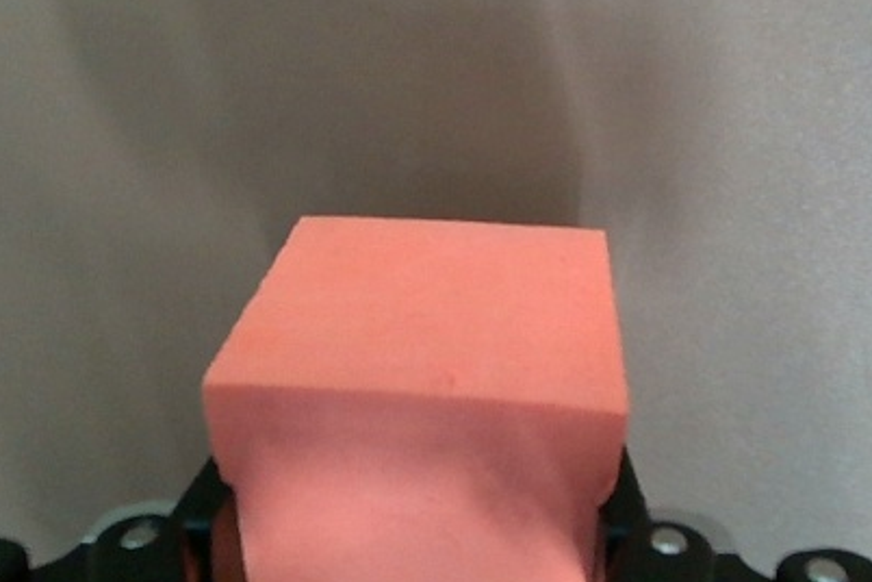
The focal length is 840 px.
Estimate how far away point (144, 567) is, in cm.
10.7
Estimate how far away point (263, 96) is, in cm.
19.6
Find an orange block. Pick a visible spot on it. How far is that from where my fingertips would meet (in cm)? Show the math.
Where the fingertips would meet: pixel (426, 488), depth ~ 16.4 cm
Orange block: pixel (417, 383), depth ~ 11.7 cm
Forward = object depth - fingertip depth = 11.7 - 16.4 = -4.7 cm
Right of the fingertips ~ 0.2 cm
Down from the fingertips ~ -3.3 cm
Distance = sqrt(forward**2 + right**2 + down**2) = sqrt((-4.7)**2 + 0.2**2 + (-3.3)**2) = 5.7 cm
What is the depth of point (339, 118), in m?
0.19
